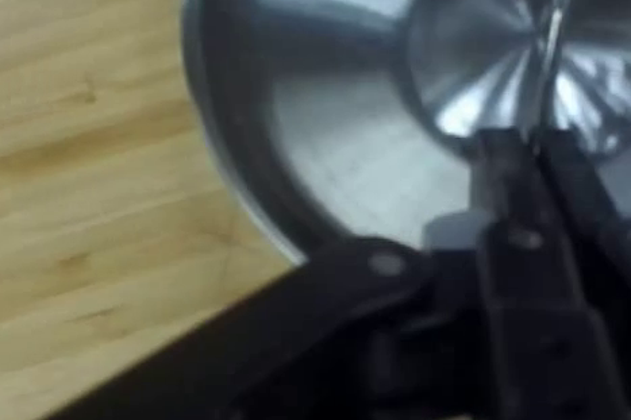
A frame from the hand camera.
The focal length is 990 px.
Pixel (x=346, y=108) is 47 mm above the tabletop.
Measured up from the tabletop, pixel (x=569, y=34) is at 55 mm.
